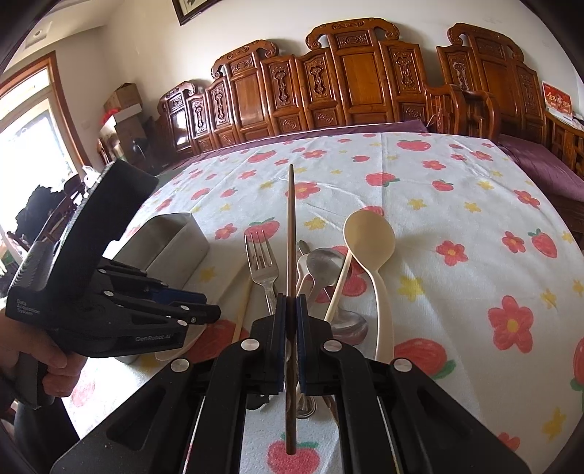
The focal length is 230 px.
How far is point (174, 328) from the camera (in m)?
0.11
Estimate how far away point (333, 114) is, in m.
1.06
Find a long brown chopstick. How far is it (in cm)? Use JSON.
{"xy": [291, 265], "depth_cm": 13.6}
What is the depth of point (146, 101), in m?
1.48
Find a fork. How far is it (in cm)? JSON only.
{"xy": [264, 269], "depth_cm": 21.2}
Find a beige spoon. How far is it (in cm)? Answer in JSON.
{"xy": [369, 237], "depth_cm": 20.8}
